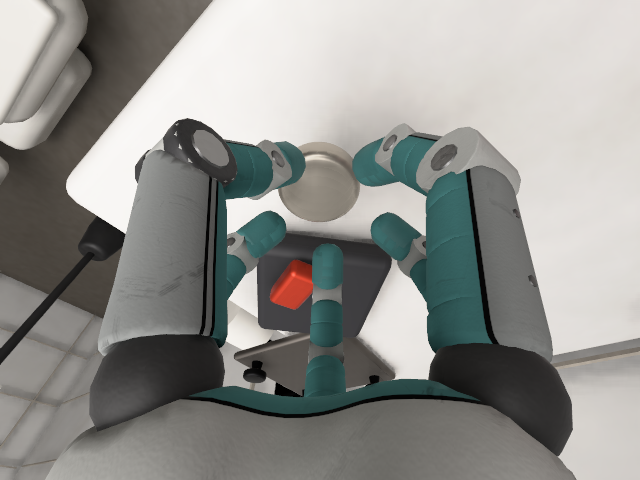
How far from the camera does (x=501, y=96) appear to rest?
183mm

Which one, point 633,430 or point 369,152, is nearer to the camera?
point 369,152

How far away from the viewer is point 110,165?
0.228 meters

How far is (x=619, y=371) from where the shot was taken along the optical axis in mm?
420

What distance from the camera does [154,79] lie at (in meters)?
0.191

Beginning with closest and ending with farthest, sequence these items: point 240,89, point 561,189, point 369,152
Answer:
point 369,152, point 240,89, point 561,189

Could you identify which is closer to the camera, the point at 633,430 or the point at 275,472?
the point at 275,472

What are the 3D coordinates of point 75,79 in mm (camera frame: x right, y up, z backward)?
(-795, 522, -901)

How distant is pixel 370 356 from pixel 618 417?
1.169ft

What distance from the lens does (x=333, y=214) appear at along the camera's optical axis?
16.9 cm

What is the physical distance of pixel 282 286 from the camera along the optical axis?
251 millimetres

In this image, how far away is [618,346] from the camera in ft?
1.435

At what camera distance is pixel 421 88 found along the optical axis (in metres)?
0.181

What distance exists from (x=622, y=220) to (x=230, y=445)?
0.356 metres

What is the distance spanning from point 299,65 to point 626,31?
0.188 metres

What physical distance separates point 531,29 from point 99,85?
1.343 metres

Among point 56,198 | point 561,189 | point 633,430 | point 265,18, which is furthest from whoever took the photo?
point 56,198

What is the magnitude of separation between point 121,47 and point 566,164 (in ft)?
4.161

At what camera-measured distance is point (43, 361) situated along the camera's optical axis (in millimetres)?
1802

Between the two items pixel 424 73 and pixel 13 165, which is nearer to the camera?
pixel 424 73

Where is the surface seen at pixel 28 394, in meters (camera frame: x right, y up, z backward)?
(-1.778, -0.942, -1.691)

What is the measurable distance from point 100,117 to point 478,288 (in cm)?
146.7

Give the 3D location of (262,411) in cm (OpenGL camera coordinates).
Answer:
(-0.9, -2.6, -4.2)
